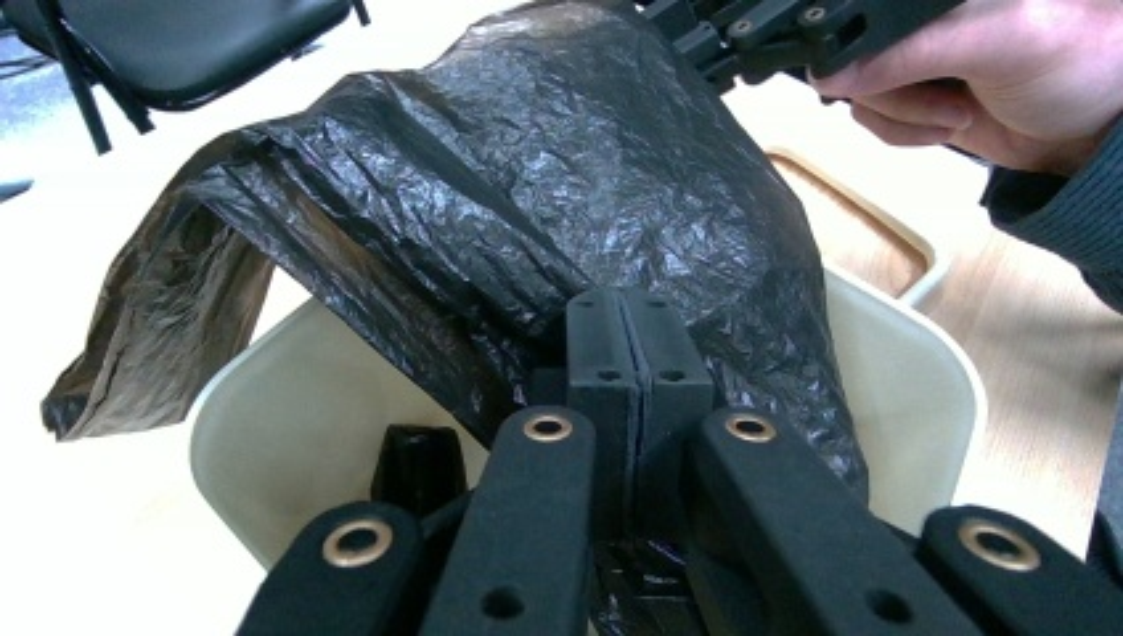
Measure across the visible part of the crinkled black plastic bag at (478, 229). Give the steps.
True size ~ 15.4 cm
Opposite edges: (154, 208), (818, 252)
Size in the image = sqrt((818 - 154)**2 + (252 - 208)**2) = 665 px
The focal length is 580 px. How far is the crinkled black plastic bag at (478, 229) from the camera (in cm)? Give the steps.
Distance = focal length * true size / size in the image = 580 * 15.4 / 665 = 13.4 cm
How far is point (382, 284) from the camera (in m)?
0.11
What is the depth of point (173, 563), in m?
0.24
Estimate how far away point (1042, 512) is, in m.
0.28
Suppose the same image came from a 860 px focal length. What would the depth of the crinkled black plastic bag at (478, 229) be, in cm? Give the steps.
Distance = focal length * true size / size in the image = 860 * 15.4 / 665 = 19.9 cm
